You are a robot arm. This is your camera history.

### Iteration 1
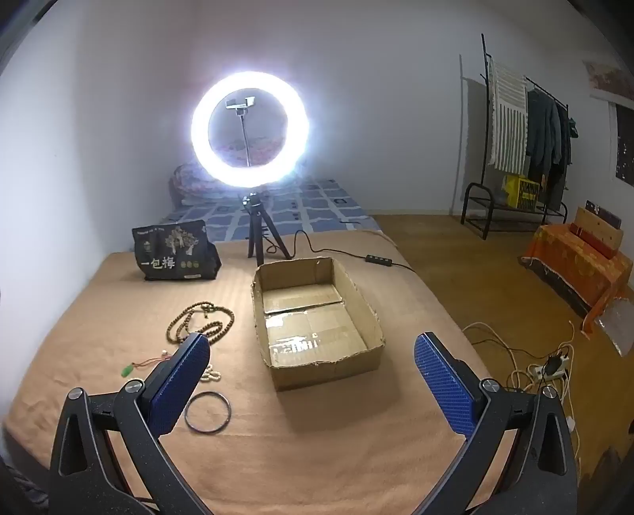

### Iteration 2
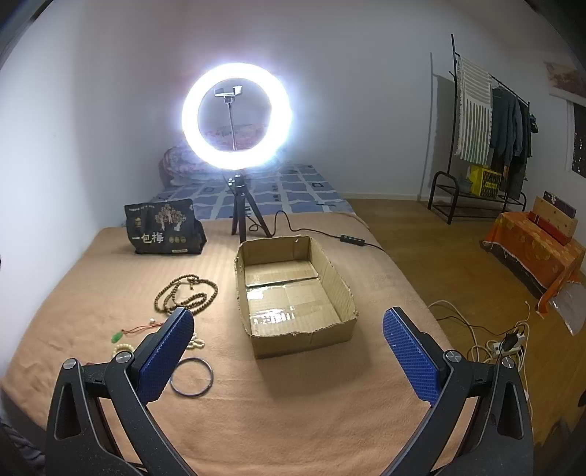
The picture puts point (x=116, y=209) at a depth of 758 millimetres.
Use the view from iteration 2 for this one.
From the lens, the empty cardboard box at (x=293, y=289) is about 438 millimetres away.
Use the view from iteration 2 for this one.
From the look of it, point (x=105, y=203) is 673 millimetres from the camera.
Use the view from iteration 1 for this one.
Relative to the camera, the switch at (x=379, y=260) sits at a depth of 606 millimetres.
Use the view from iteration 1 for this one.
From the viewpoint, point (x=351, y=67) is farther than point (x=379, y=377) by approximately 976 millimetres.
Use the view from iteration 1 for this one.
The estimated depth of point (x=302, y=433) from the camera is 250 millimetres.
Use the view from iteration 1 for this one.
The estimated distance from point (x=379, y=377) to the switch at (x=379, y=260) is 343 millimetres.
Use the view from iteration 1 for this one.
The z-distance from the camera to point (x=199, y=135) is 445 millimetres.
